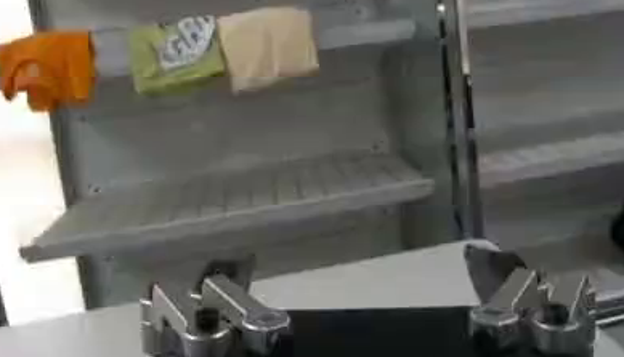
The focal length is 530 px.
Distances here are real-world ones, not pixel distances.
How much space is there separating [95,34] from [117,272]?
66.0 centimetres

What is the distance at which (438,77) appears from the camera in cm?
109.5

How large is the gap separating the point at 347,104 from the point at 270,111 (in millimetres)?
223

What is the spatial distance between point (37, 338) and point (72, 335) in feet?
0.133

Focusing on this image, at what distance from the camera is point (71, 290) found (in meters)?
1.793

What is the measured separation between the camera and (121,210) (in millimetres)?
1337

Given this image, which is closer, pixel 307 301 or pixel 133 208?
pixel 307 301

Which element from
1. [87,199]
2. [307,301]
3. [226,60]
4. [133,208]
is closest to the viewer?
[307,301]

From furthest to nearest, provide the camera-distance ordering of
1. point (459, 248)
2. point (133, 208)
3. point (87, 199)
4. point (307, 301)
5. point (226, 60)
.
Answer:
point (87, 199)
point (133, 208)
point (226, 60)
point (459, 248)
point (307, 301)

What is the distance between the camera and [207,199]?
4.333 ft

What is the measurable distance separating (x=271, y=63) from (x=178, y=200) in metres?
0.440

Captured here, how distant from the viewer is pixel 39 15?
57.15 inches

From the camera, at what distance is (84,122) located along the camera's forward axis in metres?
1.489

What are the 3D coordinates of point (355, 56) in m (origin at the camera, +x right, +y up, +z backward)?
(0.126, 0.352, -1.513)

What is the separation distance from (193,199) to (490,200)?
882 millimetres

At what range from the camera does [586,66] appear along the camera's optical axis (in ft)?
5.178

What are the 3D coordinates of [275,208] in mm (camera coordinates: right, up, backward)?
(-78, -65, -1181)

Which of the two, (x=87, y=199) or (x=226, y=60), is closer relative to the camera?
(x=226, y=60)

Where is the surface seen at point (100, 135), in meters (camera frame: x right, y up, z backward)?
(-0.579, 0.121, -1.500)

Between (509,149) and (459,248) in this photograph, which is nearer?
(459,248)

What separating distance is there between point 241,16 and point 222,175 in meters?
0.537

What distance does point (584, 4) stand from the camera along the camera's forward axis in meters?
1.210

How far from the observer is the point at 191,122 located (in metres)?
1.512
